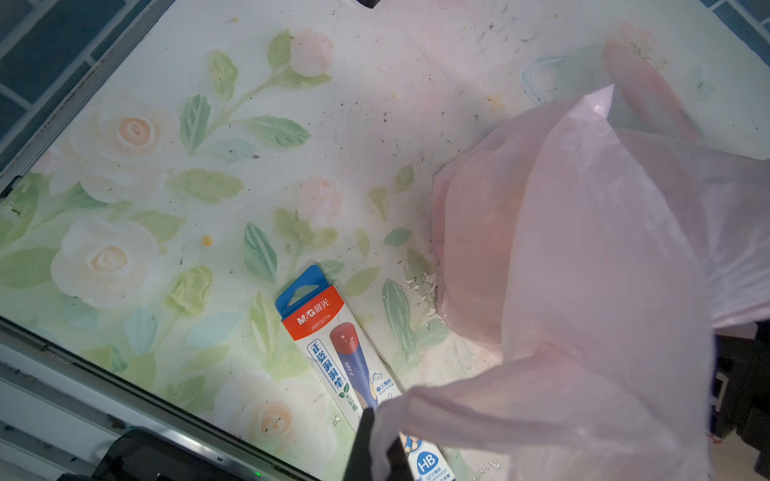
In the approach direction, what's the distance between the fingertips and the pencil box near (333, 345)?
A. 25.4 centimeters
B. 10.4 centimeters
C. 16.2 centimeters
B.
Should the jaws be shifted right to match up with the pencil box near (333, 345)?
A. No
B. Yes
A.
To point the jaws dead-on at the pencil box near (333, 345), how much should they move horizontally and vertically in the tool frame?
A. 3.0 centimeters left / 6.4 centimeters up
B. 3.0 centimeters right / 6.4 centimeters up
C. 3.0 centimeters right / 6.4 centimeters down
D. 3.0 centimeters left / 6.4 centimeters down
D.
